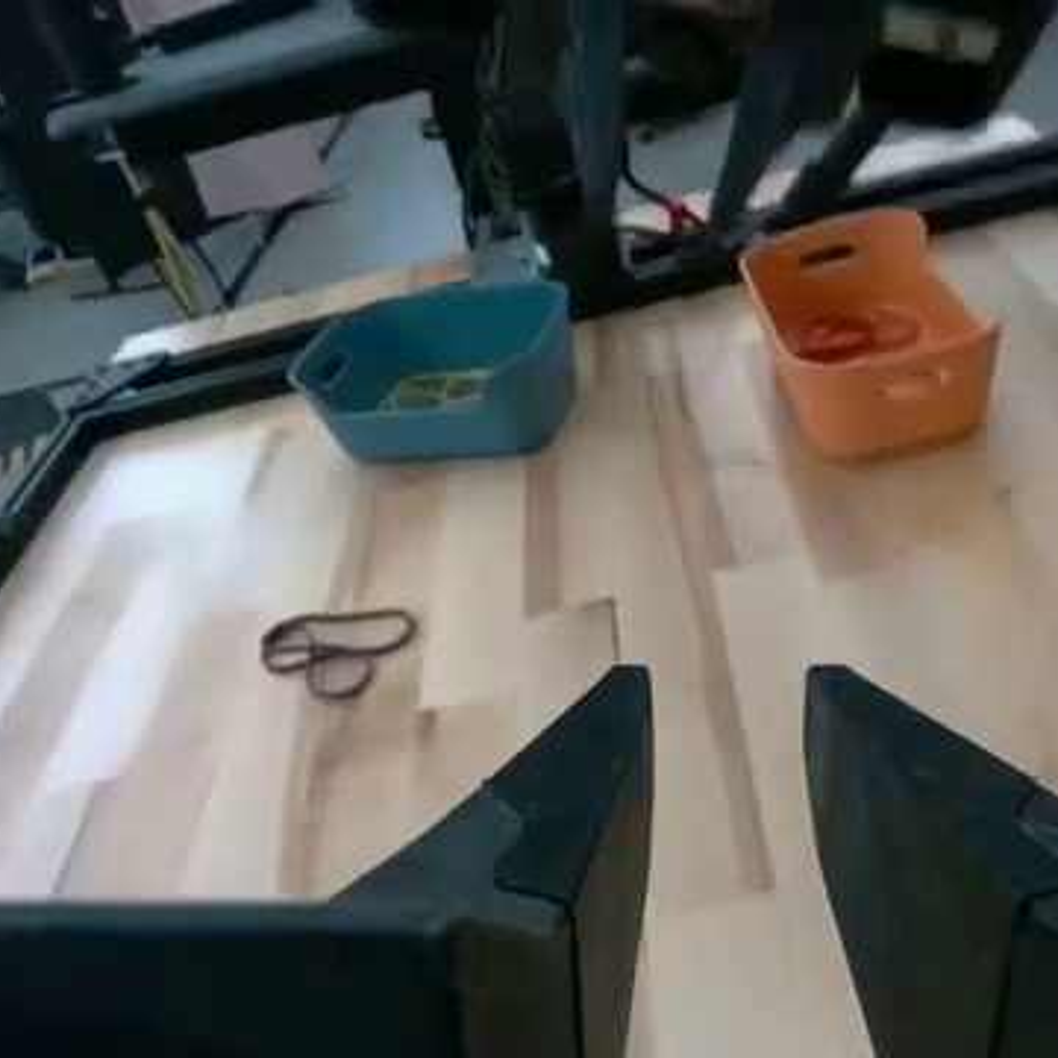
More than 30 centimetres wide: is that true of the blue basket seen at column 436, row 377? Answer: no
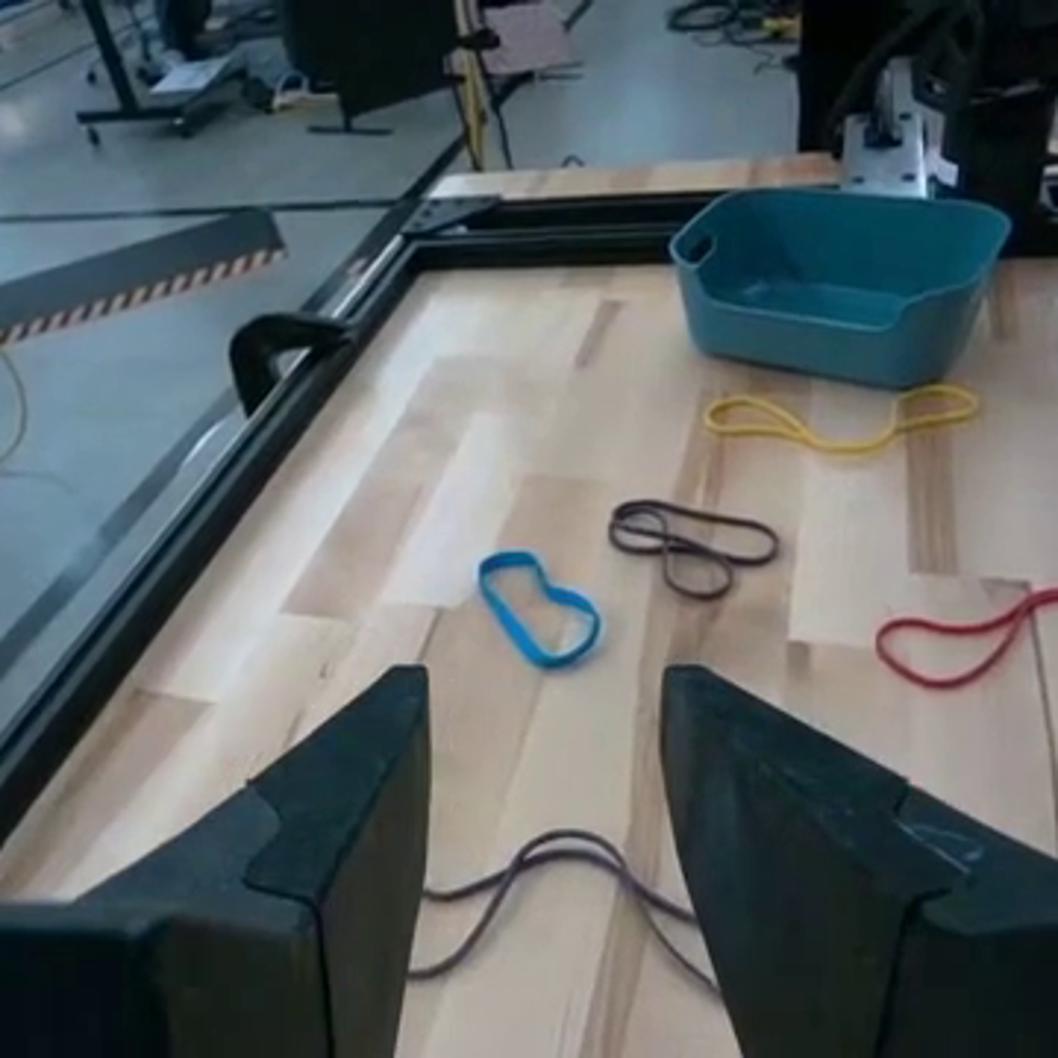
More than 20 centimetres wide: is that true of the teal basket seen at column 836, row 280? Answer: no
